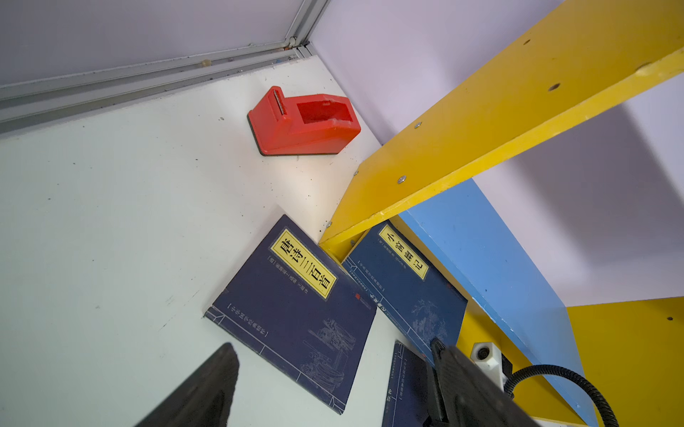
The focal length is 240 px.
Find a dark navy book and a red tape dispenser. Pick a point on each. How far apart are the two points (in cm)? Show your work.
Dark navy book: pixel (290, 306), depth: about 28.3 cm
Red tape dispenser: pixel (298, 119), depth: about 31.9 cm
Difference in the image plane: about 22.1 cm
Depth difference = 31.9 - 28.3 = 3.6 cm
Straight-line distance = sqrt(difference in the image plane^2 + depth difference^2) = sqrt(22.1^2 + 3.6^2) = 22.4 cm
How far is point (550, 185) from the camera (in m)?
0.48
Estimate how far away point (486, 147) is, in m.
0.19
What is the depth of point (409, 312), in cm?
32.1
